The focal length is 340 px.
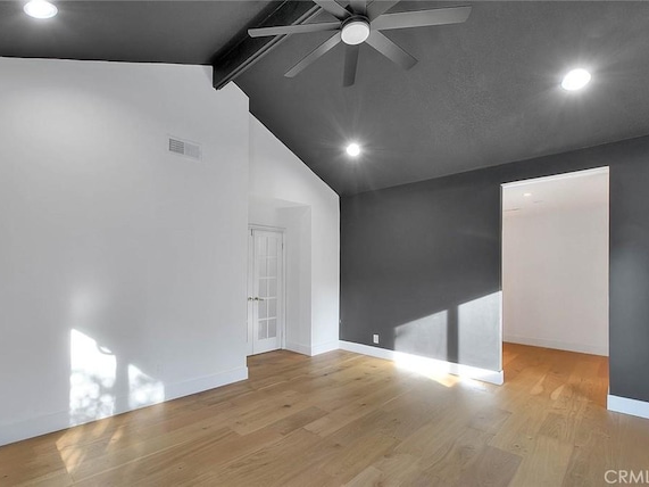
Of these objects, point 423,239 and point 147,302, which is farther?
point 423,239

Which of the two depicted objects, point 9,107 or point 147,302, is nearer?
point 9,107

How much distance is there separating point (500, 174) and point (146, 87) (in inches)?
166

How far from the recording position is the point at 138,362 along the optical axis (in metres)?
3.39

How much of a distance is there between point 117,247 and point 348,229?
3.60 meters

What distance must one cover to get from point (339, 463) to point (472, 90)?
3.50 m

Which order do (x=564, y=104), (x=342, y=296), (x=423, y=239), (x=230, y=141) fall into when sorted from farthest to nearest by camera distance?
(x=342, y=296) → (x=423, y=239) → (x=230, y=141) → (x=564, y=104)

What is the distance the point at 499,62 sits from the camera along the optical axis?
3.03 m

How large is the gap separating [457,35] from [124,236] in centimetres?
355

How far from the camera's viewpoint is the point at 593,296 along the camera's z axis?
18.7ft

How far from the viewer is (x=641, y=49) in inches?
104

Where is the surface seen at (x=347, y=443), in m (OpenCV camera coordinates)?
(0.18, 1.63, 2.79)

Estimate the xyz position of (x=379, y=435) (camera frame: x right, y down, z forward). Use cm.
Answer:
(47, 164, 293)

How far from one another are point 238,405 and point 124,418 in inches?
40.8

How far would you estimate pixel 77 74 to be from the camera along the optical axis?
309cm

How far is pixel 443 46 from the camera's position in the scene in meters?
3.05

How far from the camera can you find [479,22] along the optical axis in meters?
2.78

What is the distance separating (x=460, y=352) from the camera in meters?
4.55

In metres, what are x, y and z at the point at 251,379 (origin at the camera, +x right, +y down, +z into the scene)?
(-0.91, 1.71, 4.28)

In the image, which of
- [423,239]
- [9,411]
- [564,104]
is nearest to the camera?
[9,411]

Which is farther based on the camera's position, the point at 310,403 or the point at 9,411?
the point at 310,403

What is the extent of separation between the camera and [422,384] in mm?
4186

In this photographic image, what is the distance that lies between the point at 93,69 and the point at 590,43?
4.26m
